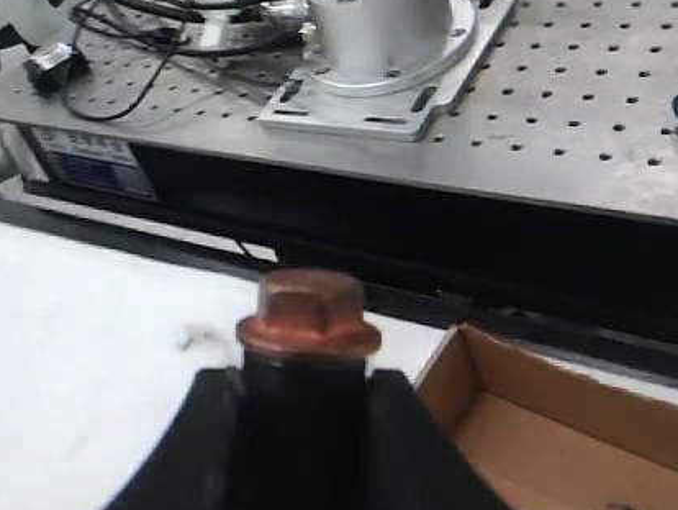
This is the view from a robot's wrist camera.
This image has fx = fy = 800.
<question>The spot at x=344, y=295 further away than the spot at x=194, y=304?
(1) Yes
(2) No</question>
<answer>2</answer>
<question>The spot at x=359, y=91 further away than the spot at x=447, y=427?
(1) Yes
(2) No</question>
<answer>1</answer>
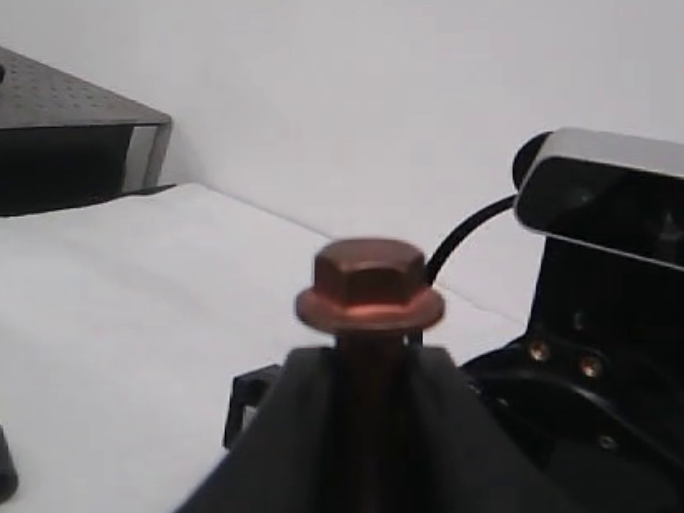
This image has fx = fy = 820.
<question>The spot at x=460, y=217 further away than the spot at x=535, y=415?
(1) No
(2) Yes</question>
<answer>2</answer>
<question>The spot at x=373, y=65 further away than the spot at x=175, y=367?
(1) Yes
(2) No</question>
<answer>1</answer>
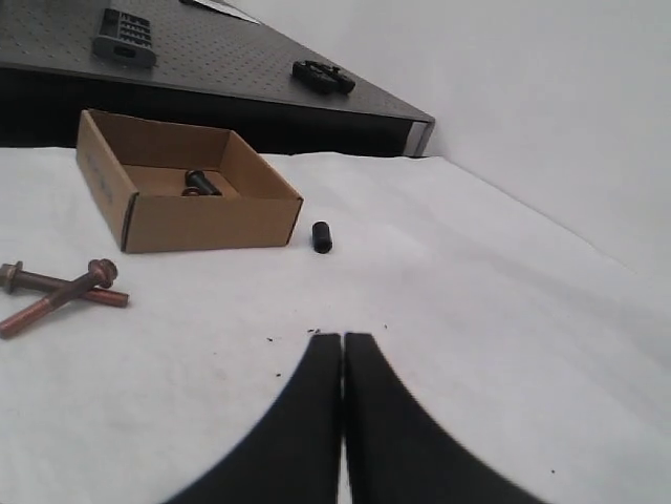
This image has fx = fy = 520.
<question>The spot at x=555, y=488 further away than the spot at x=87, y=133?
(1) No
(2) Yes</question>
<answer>1</answer>
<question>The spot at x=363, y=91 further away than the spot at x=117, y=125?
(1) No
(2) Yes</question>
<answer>2</answer>
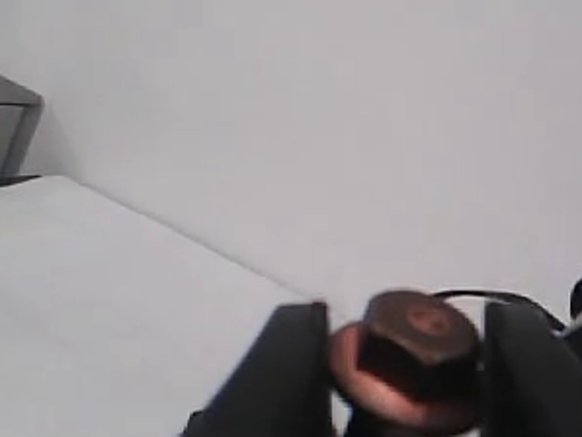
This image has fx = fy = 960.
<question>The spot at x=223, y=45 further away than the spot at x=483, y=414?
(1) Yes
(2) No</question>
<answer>1</answer>
